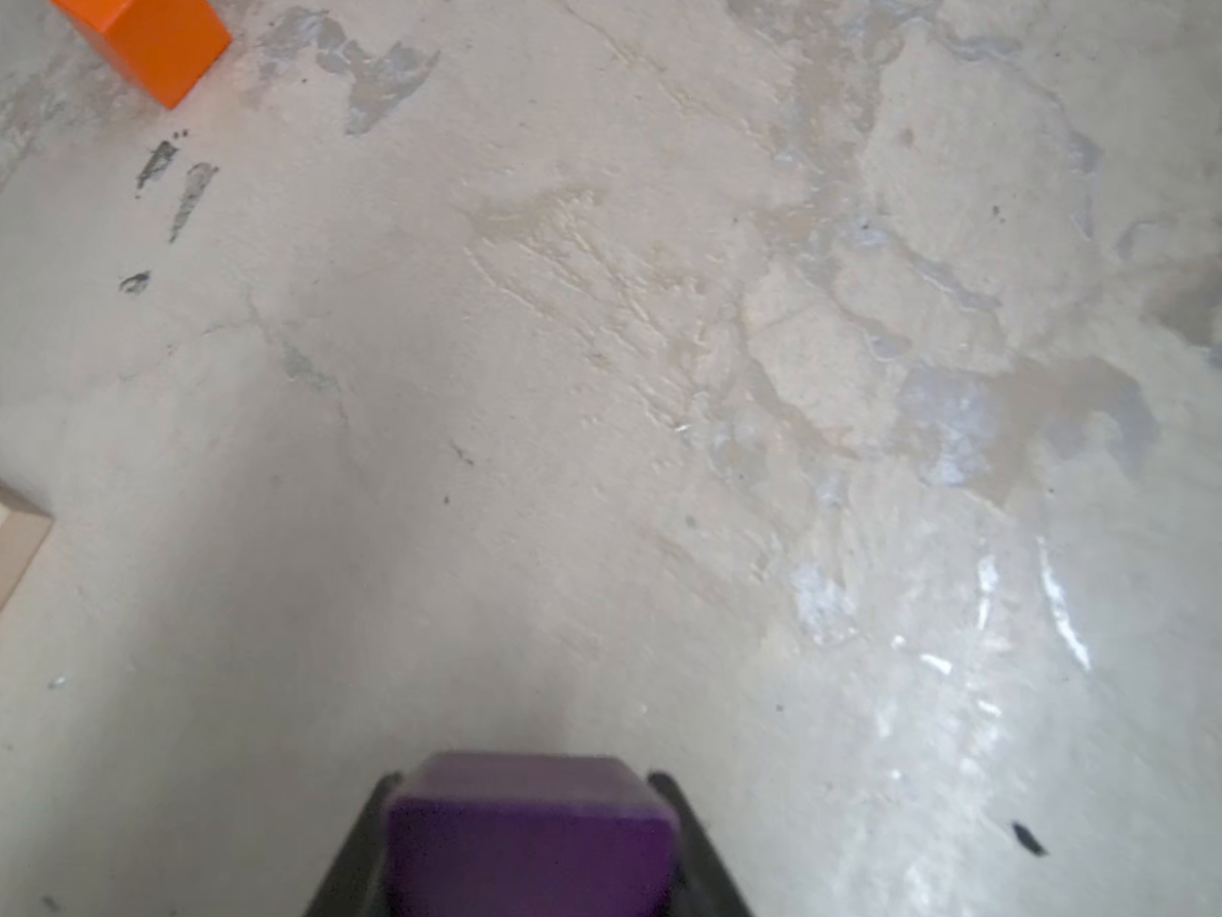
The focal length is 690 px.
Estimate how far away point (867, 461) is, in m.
0.141
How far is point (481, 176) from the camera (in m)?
0.179
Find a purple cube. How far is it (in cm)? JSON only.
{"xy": [530, 844], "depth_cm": 6.9}
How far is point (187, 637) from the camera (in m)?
0.158
